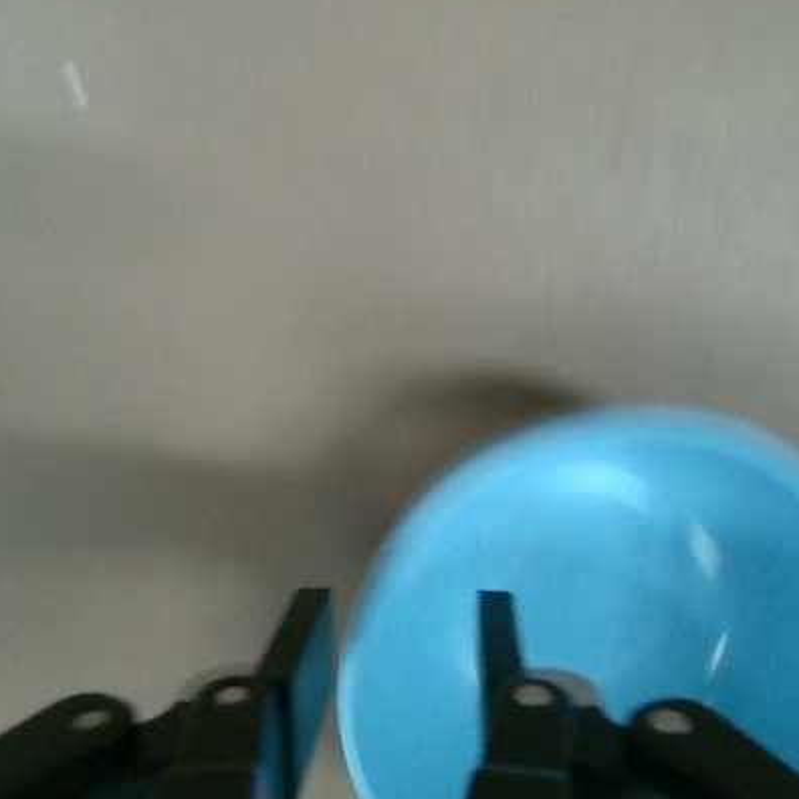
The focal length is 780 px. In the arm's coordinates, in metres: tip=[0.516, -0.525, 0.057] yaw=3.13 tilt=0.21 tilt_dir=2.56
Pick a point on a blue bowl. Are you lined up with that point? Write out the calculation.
Blue bowl: pixel (678, 555)
Spot straight below the gripper: (389, 613)
Error right in the image ≈ 0.081 m
Error up in the image ≈ -0.001 m
Image right, in the arm's axes = (cos(yaw), sin(yaw)) = (cos(3.13), sin(3.13)) = (-1.000, 0.012)
Image up, in the arm's axes = (-sin(yaw), cos(yaw)) = (-0.012, -1.000)
Move = error right · image right + error up · image up = 0.081 · (-1.000, 0.012) + (-0.001) · (-0.012, -1.000) = (-0.081, 0.002) m
Target = tip + move = (0.516, -0.525) + (-0.081, 0.002) = (0.435, -0.523) m
Distance to move = √((-0.081)² + 0.002²) = 0.081 m
Lined up (within 0.02 m)? 0.081 ≥ 0.02, so no
